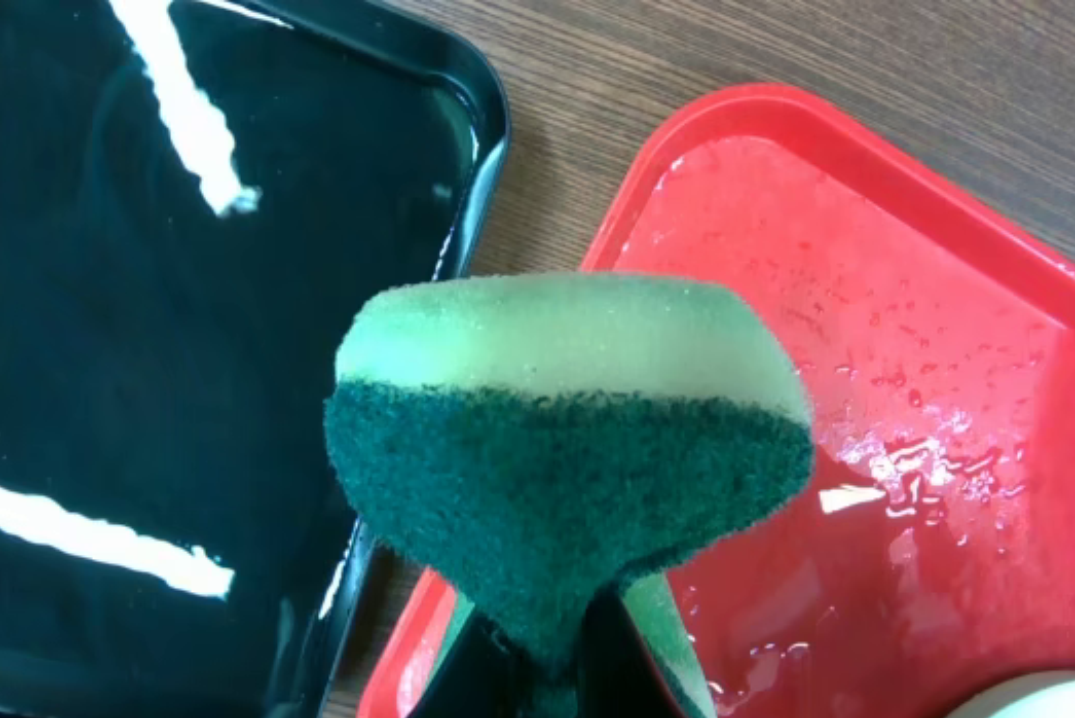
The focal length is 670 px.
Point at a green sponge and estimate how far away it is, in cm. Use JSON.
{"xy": [568, 410], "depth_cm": 6.9}
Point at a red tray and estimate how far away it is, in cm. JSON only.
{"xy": [911, 589], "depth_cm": 28.1}
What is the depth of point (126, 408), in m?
0.22
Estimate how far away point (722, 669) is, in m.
0.28
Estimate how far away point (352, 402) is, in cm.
7.3
